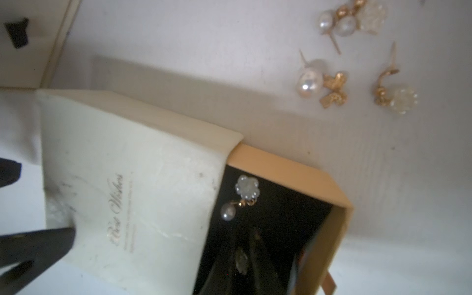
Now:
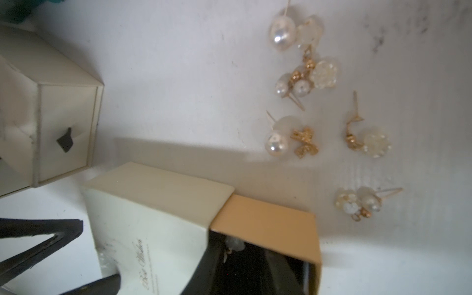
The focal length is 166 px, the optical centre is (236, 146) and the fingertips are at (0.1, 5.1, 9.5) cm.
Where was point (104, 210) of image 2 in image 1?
[70, 132]
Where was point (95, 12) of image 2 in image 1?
out of view
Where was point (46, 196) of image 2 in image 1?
out of view
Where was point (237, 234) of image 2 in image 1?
[256, 173]
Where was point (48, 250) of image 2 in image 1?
out of view
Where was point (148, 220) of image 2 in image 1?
[140, 146]
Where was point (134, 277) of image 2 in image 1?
[97, 230]
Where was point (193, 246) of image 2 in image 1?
[200, 183]
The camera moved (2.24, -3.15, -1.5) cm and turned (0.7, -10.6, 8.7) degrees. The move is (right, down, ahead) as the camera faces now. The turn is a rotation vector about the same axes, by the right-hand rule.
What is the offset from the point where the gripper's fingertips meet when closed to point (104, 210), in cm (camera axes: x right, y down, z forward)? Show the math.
Match in image 1: (70, 132)
Lens distortion: small, but non-square pixels can throw off triangulation
Depth by eye ~ 10.2 cm
Right of the camera ~ -8.2 cm
Down from the camera ~ 3.7 cm
From the fingertips = (right, down, depth) - fingertips = (-8.2, 3.7, 10.2) - (0.1, 5.1, 9.5) = (-8.3, -1.4, 0.7) cm
Is that point where the fingertips would close? no
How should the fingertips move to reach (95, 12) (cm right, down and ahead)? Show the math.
Match in image 1: out of view, so can't triangulate
Depth by eye ~ 10.8 cm
Right of the camera ~ -9.3 cm
Down from the camera ~ -8.1 cm
From the fingertips = (right, down, depth) - fingertips = (-9.3, -8.1, 10.8) - (0.1, 5.1, 9.5) = (-9.4, -13.2, 1.3) cm
Is that point where the fingertips would close? no
